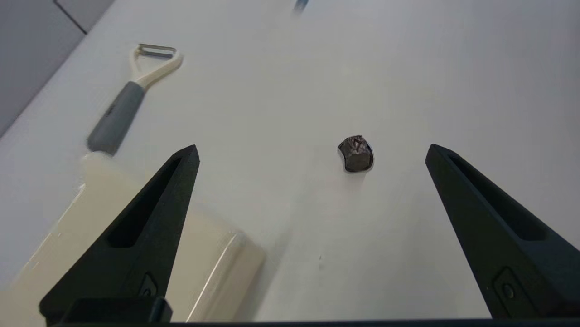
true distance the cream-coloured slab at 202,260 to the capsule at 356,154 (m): 0.150
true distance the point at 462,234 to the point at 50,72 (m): 0.463
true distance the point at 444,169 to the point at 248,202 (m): 0.195
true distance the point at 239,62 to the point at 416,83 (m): 0.193
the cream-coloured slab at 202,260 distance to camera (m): 0.164
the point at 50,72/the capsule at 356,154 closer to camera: capsule at 356,154
